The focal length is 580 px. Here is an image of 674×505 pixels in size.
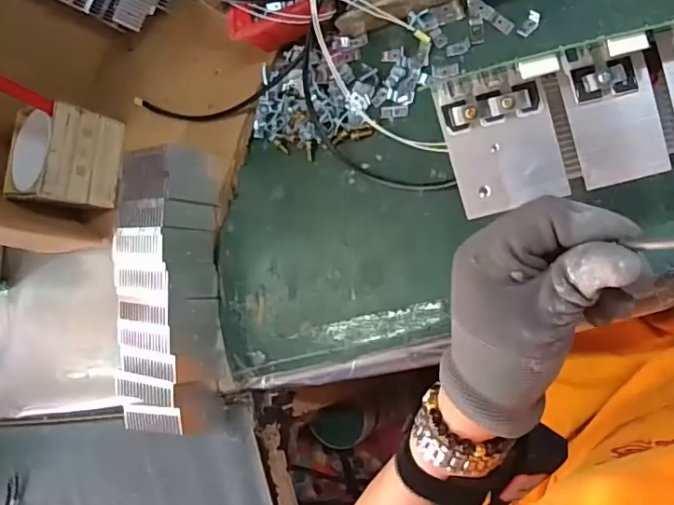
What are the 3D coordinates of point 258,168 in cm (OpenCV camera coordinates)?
(-7.8, -8.0, 55.5)

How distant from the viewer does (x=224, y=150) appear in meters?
0.570

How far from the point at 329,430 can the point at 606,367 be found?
1.390 feet

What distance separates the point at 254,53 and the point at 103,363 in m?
0.412

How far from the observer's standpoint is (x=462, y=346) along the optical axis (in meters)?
0.273

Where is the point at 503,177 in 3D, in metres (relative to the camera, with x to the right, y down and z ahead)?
(0.103, -0.047, 0.342)

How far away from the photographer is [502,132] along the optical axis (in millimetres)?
337

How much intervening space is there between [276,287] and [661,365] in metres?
0.382

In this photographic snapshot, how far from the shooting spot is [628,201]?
392 mm

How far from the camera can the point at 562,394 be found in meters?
0.523

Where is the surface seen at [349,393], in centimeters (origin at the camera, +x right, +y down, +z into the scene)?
(1.3, 18.6, 75.1)

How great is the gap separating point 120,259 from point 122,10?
0.302 metres

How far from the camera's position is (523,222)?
247 millimetres

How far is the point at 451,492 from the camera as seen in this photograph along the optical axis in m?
0.320

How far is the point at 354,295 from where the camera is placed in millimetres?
493

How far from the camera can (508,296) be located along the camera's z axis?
9.84 inches
